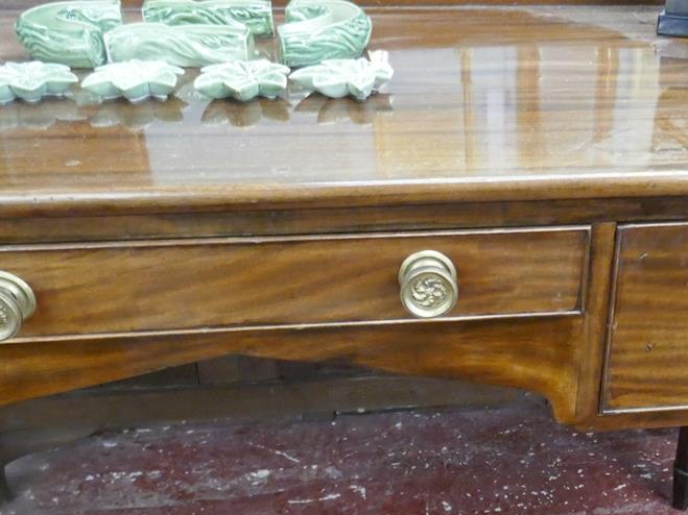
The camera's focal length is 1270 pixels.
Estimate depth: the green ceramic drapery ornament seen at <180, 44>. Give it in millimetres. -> About 1269 millimeters.
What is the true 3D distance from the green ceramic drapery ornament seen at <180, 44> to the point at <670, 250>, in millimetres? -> About 546 millimeters.
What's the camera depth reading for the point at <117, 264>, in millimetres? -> The point at <117, 264> sits about 1051 millimeters away.
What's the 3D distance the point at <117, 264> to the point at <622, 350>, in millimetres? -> approx 447 millimeters
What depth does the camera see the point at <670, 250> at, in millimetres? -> Somewhere near 1113 millimeters.
